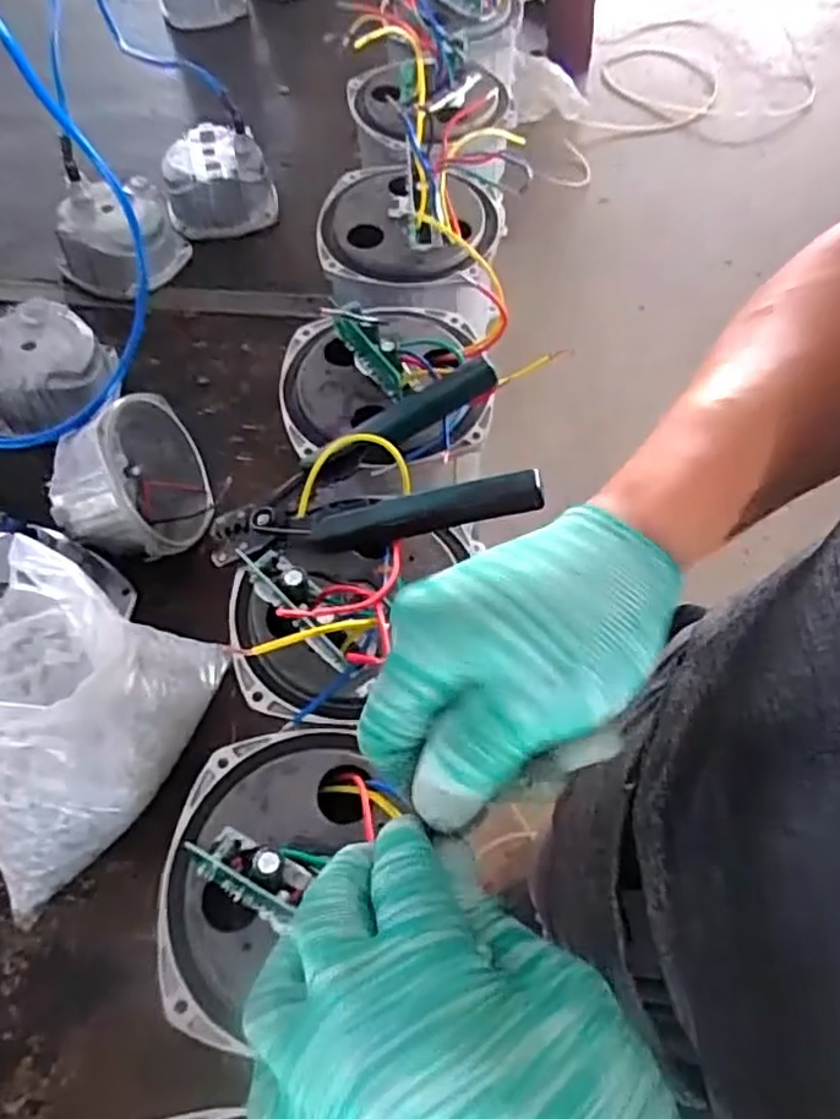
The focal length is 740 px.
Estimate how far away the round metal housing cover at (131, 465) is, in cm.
63.8
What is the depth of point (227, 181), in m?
0.85
